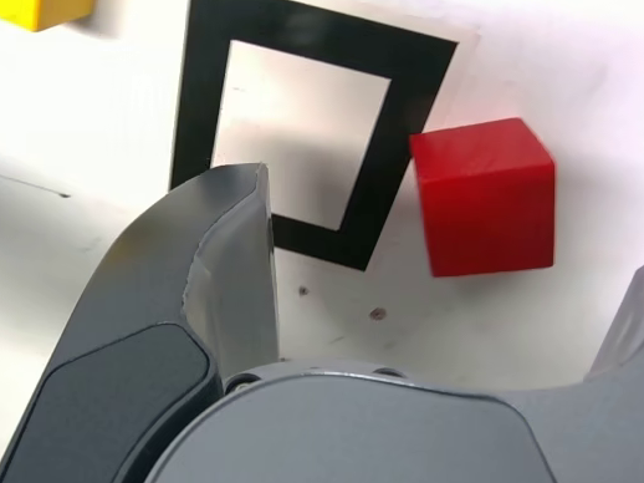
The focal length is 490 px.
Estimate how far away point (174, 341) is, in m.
0.073
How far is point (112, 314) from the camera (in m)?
0.079
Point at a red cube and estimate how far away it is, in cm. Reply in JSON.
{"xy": [484, 174], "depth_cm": 15.0}
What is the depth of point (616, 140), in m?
0.174
